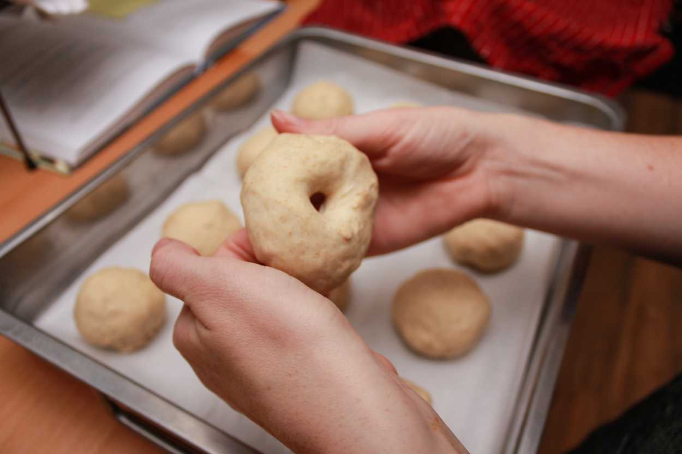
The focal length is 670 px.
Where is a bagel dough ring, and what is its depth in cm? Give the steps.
Position in the image: (297, 215)
Edges: (300, 135), (322, 293)
Apparent span = √((322 − 300)² + (293 − 135)²) = 160 px
Real span ≈ 8.5 cm
Depth = focal length × real span / apparent span = 670 × 8.5 / 160 = 35.6 cm
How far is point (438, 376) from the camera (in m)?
0.453
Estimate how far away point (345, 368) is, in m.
0.302
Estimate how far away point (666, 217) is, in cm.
40.1
